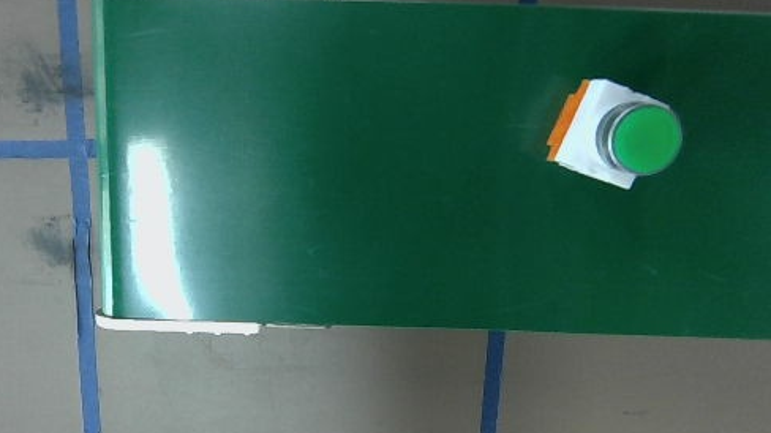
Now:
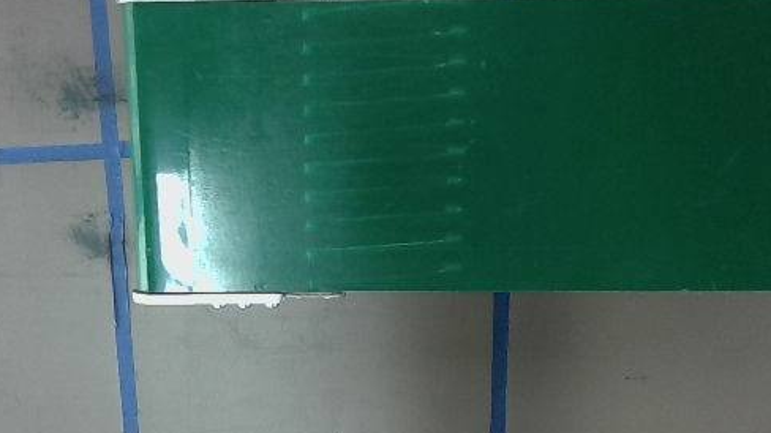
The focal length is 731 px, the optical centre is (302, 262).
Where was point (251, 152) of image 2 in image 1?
[233, 167]
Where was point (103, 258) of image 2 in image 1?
[66, 266]
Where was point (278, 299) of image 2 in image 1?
[257, 328]
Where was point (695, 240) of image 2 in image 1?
[715, 284]
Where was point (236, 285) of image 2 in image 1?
[211, 313]
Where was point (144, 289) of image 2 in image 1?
[109, 313]
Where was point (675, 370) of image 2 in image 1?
[675, 407]
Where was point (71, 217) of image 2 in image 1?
[32, 220]
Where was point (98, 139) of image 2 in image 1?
[63, 136]
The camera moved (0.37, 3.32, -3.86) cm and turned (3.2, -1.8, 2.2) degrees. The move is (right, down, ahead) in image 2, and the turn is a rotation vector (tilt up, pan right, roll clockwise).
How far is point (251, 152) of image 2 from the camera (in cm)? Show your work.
In image 1: (233, 167)
Lens distortion: small
With the camera's turn undone = (233, 167) rotated by (-3.2, 1.8, -2.2) degrees = (254, 211)
Shift in y = 211 - 152 = 59 px
Pixels from centre = 211 - 262 = -51 px
Depth = (focal length * move down - pixels from centre * move ahead) / shift = (731 * 3.32 - (-51) * (-3.86)) / 59 = (2426.92 - 196.86) / 59 = 2230.06 / 59 = 37.8 cm
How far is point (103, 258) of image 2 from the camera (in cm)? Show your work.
In image 1: (66, 266)
Lens distortion: small
With the camera's turn undone = (66, 266) rotated by (-3.2, 1.8, -2.2) degrees = (92, 315)
Shift in y = 315 - 258 = 57 px
Pixels from centre = 315 - 262 = 53 px
Depth = (focal length * move down - pixels from centre * move ahead) / shift = (731 * 3.32 - 53 * (-3.86)) / 57 = (2426.92 - (-204.58)) / 57 = 2631.5 / 57 = 46.2 cm
